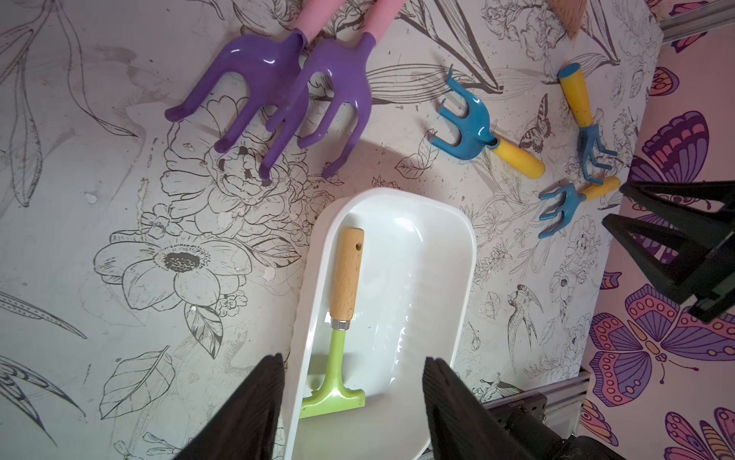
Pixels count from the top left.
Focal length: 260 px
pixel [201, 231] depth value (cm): 20.1
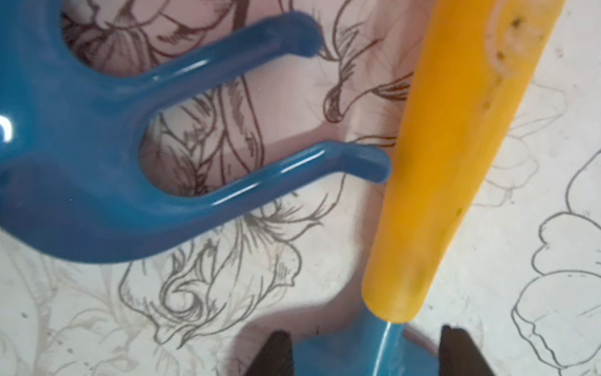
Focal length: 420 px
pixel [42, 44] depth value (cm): 9.9
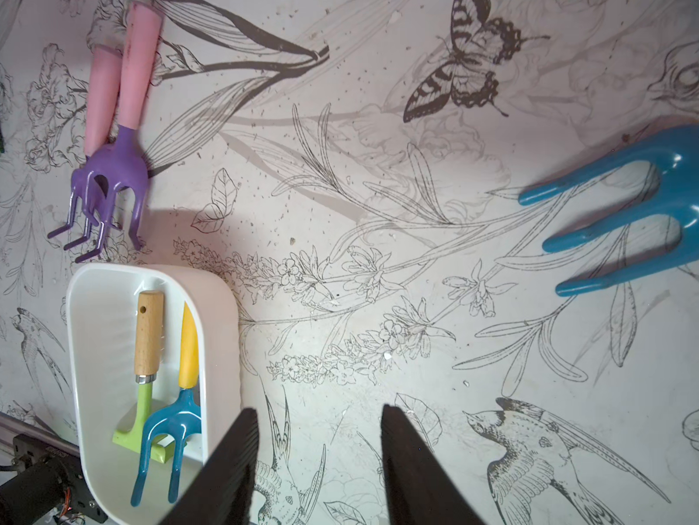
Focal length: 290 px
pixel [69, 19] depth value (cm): 29.1
